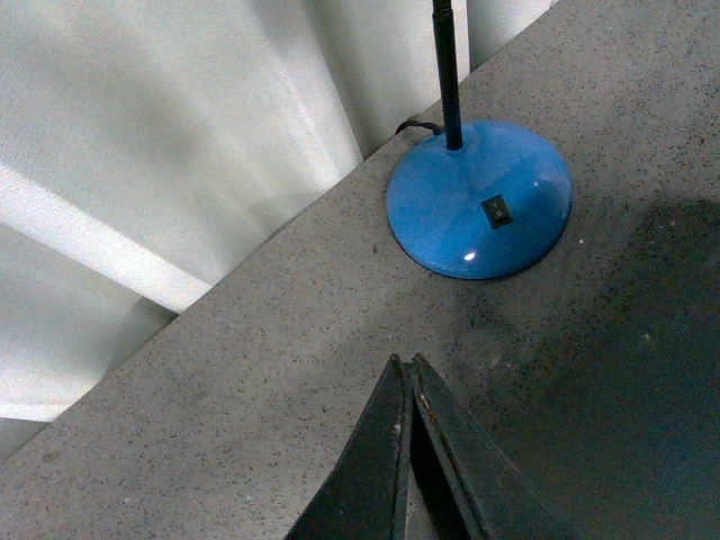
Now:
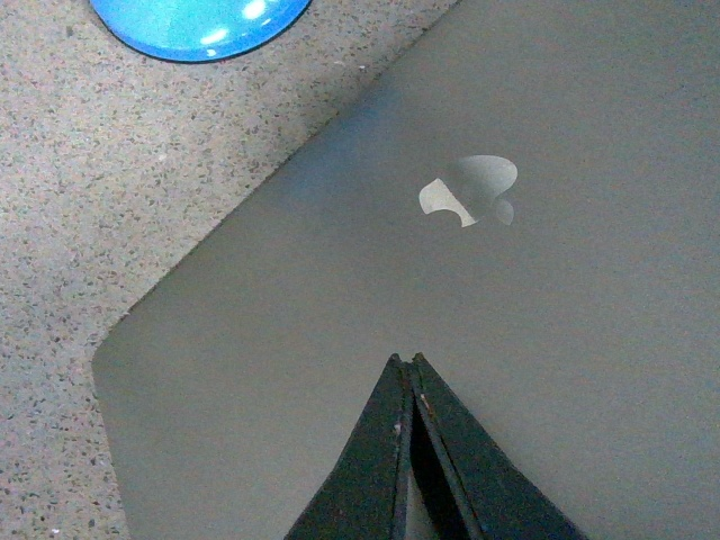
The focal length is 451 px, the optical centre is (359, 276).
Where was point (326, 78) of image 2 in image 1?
[580, 299]
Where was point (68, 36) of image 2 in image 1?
[373, 253]
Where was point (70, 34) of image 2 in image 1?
[375, 252]
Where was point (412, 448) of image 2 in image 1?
on the gripper
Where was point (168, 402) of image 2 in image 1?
out of view
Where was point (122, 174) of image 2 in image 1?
hidden
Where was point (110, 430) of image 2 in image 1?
out of view
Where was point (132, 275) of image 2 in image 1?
hidden
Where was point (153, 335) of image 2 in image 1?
hidden
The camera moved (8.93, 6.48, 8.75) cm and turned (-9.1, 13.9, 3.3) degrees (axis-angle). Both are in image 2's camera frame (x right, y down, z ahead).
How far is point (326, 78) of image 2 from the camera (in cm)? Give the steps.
Same point in image 1: (580, 299)
Lens distortion: small
With the camera's turn undone = (580, 299) rotated by (9.1, -13.9, -3.3) degrees = (456, 219)
Parallax in y = 219 - 78 = 141 px
Pixels from centre = 219 - 276 = -57 px
Depth = (focal length * move down - pixels from centre * move ahead) / parallax = (451 * 6.48 - (-57) * 8.75) / 141 = (2922.48 - (-498.75)) / 141 = 3421.23 / 141 = 24.3 cm
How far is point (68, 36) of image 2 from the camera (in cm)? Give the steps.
Same point in image 1: (373, 253)
Lens distortion: small
With the camera's turn undone = (373, 253) rotated by (9.1, -13.9, -3.3) degrees = (257, 181)
Parallax in x = 257 - 68 = 189 px
Pixels from centre = 257 - 359 = -102 px
Depth = (focal length * move right - pixels from centre * move ahead) / parallax = (451 * 8.93 - (-102) * 8.75) / 189 = (4027.43 - (-892.5)) / 189 = 4919.93 / 189 = 26.0 cm
